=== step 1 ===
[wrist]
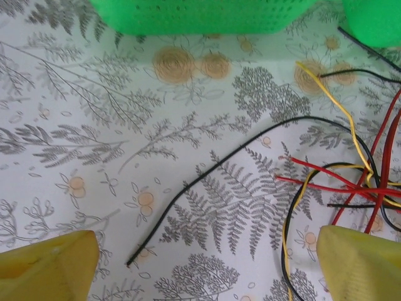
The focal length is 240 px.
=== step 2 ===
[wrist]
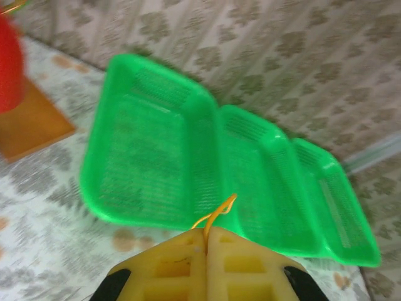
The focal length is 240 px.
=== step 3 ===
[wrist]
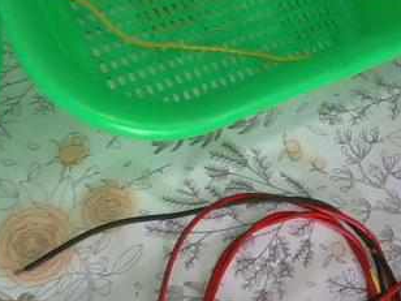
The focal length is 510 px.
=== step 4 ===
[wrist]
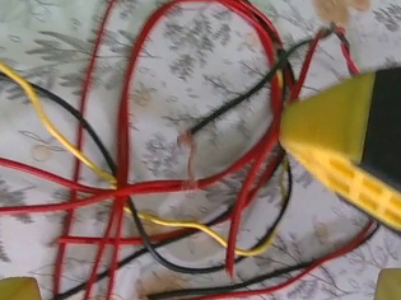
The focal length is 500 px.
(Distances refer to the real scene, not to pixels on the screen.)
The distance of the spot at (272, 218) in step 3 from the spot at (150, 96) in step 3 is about 4.1 inches.
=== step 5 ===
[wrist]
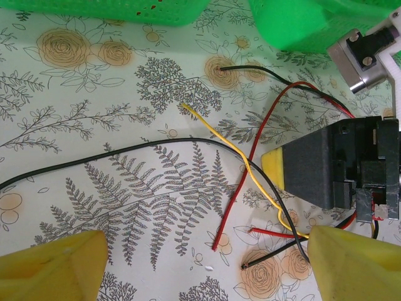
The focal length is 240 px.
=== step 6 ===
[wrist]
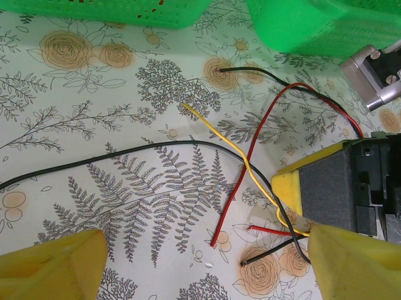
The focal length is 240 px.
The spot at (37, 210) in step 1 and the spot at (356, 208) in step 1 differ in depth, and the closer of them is the spot at (37, 210) in step 1.
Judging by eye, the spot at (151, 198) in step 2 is 18.9 inches from the camera.
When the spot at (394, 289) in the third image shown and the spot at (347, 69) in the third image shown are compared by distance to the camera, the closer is the spot at (347, 69) in the third image shown.
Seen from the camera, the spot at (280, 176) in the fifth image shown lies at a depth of 8.1 inches.
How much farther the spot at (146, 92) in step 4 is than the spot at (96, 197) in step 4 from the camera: 1.8 inches.
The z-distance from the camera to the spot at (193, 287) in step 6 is 7.3 inches.
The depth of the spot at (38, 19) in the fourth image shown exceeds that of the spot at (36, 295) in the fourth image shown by 6.1 inches.
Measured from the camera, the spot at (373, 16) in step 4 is 16.2 inches away.
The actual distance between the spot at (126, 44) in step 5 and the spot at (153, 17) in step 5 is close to 1.4 inches.
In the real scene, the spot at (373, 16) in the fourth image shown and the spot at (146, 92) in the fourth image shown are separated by 9.3 inches, point to point.
